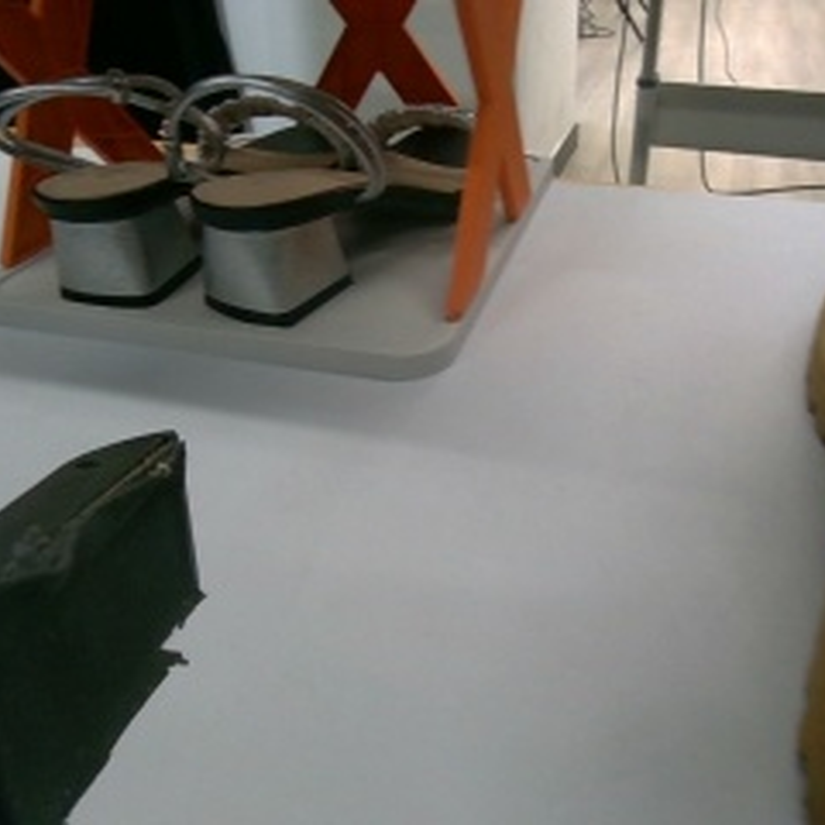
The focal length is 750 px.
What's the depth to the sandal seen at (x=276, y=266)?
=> 30.9 centimeters
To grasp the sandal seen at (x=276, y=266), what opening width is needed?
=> 8.0 centimeters
